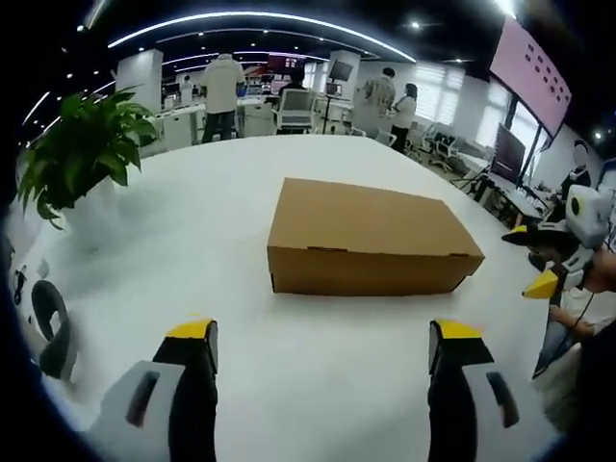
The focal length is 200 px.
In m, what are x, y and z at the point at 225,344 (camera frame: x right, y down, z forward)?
(-0.108, 0.126, 0.191)

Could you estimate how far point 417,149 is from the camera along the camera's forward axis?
3.694 meters

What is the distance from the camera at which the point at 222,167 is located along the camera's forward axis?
20.91 inches

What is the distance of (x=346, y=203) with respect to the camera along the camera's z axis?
0.273 metres

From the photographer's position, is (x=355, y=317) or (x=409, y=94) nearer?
(x=355, y=317)

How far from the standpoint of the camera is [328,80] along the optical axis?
2800mm

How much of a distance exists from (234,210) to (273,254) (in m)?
0.227

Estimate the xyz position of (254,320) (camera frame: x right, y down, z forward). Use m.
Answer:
(-0.079, 0.105, 0.222)

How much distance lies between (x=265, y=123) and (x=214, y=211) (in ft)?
8.985

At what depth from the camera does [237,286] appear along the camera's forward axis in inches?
10.06

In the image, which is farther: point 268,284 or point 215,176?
point 215,176

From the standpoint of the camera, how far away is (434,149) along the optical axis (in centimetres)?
356.2

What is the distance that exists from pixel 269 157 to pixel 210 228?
0.374 meters

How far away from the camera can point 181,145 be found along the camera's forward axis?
216.3 cm

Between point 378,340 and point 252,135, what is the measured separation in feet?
10.049

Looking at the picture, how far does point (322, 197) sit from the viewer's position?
275mm

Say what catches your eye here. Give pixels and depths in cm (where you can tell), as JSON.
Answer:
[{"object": "potted green plant", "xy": [82, 154]}, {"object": "closed brown cardboard shoe box", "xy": [371, 238], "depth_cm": 22.3}, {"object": "grey chair", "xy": [48, 328]}, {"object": "round white table", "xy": [289, 385], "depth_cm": 16.8}]
